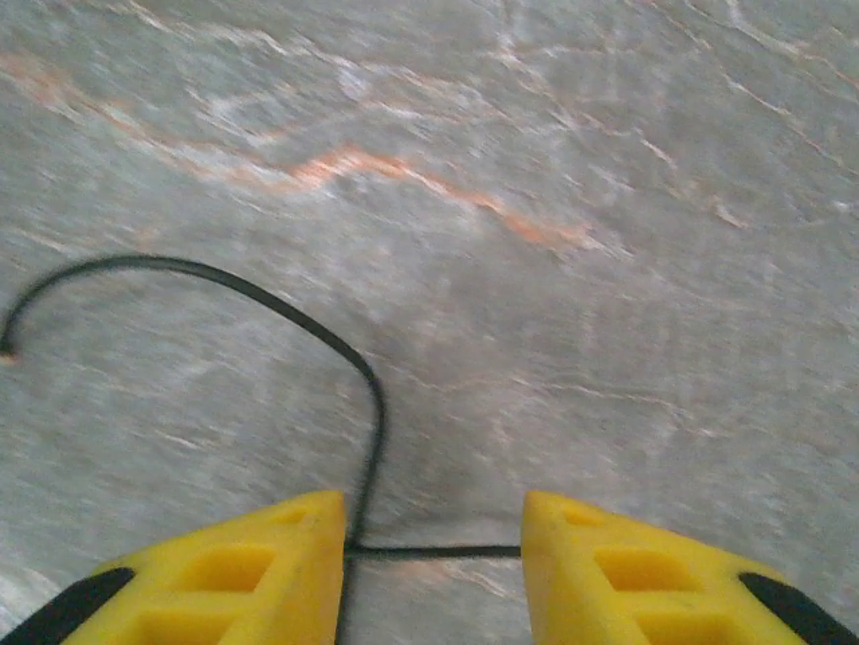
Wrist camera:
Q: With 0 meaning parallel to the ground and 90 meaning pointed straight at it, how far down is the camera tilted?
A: 81°
